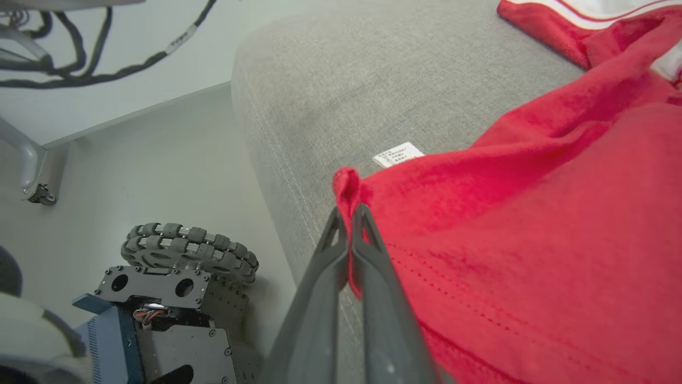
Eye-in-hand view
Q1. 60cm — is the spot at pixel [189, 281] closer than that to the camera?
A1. yes

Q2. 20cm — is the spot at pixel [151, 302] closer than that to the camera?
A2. no

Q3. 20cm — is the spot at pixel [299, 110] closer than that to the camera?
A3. no

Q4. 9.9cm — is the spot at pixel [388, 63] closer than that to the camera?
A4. no

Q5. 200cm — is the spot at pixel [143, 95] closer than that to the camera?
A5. yes

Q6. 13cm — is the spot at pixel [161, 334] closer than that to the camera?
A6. no

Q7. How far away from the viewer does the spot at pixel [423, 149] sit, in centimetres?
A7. Looks like 18.0cm.

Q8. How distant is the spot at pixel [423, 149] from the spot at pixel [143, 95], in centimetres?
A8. The distance is about 87.2cm.

